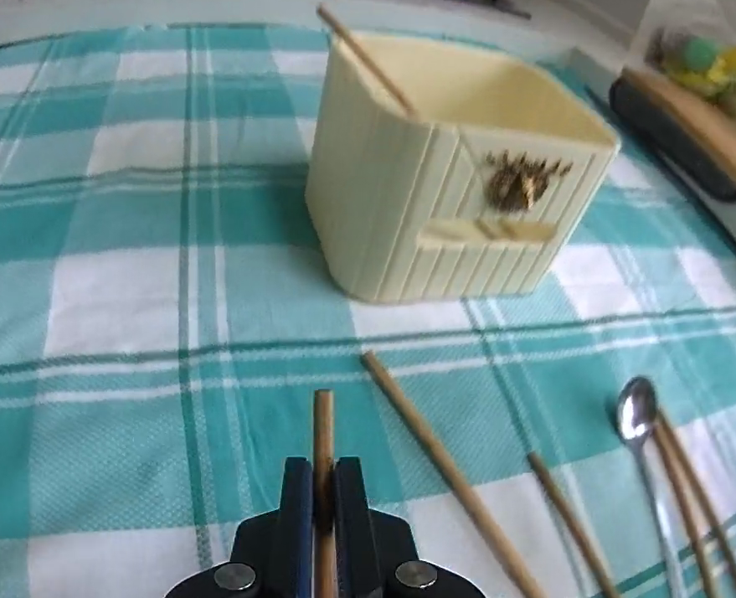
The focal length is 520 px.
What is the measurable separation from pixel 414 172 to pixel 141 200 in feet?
0.644

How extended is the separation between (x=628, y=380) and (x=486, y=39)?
1.888ft

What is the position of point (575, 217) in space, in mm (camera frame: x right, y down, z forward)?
(129, -52, 300)

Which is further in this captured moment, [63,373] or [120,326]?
[120,326]

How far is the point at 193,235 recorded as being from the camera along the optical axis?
0.314 m

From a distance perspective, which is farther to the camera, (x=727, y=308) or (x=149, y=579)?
(x=727, y=308)

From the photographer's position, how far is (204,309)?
0.911ft

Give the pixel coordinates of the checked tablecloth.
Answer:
(29, 307)

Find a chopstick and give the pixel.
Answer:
(322, 425)

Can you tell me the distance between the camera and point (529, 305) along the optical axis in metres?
0.344

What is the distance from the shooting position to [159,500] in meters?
0.201

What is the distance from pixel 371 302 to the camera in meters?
0.308

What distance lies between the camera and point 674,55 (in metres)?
0.790

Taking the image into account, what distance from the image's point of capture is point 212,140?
1.296 feet

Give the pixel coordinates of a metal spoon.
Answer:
(635, 439)

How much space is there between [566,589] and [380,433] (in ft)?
0.409

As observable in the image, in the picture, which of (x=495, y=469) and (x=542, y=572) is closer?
(x=542, y=572)

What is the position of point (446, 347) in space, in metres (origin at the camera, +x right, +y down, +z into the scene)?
(0.046, 0.028, 0.299)

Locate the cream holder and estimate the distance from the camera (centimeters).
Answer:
(406, 207), 25.6 centimeters

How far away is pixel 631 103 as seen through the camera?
0.628 metres

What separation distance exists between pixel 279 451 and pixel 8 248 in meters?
0.220
